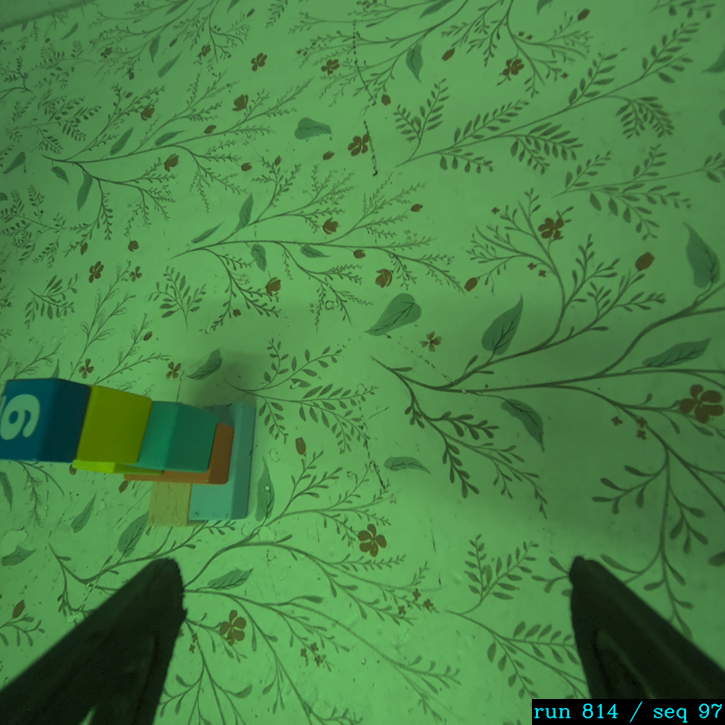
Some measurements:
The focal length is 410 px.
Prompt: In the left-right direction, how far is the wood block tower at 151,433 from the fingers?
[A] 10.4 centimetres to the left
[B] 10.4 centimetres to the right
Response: [A] 10.4 centimetres to the left

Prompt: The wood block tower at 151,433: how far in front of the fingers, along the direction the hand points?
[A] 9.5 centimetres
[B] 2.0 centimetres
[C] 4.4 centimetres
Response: [A] 9.5 centimetres

